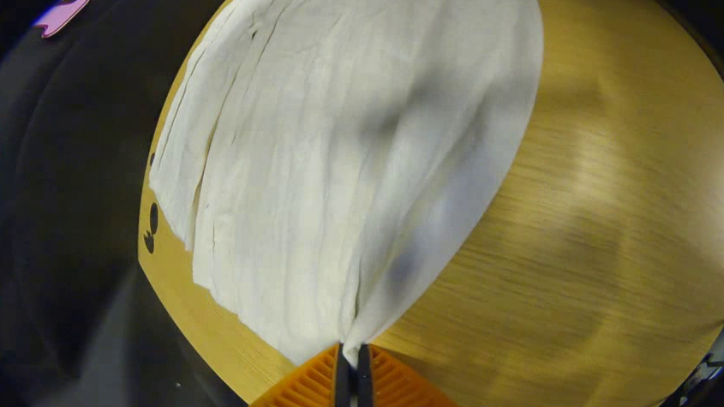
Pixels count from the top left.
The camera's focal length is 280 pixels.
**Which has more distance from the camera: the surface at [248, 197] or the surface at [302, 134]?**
surface at [248, 197]

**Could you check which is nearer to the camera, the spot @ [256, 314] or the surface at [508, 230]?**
surface at [508, 230]

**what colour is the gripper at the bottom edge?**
it's orange with some black in the middle.

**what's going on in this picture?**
an orange gripper is at the edge of a creased white cloth lying on a wooden surface, with dark areas around it.

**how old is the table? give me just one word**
unknown

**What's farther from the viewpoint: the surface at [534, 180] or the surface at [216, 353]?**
surface at [216, 353]

